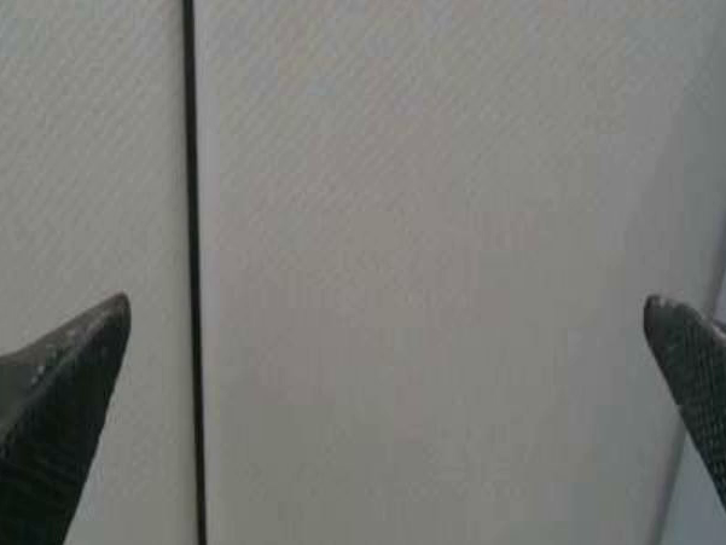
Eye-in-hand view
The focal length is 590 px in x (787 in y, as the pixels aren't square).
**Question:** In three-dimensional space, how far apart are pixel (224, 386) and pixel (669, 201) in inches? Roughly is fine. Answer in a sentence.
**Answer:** I get 15 in.

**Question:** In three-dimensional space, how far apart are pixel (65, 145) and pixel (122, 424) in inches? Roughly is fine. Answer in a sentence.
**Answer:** I get 7 in.

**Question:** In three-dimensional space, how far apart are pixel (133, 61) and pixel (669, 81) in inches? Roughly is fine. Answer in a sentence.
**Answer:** I get 15 in.

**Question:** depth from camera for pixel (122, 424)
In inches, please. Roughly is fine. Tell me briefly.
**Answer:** 18 in or so.

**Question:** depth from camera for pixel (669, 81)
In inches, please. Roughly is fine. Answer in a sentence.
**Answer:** It's about 17 in away.

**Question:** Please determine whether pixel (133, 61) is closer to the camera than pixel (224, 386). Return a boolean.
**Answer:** true

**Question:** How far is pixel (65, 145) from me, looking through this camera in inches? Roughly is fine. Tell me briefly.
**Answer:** 15 in.

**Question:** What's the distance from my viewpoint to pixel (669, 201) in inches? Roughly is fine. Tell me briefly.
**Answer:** Approximately 19 in.

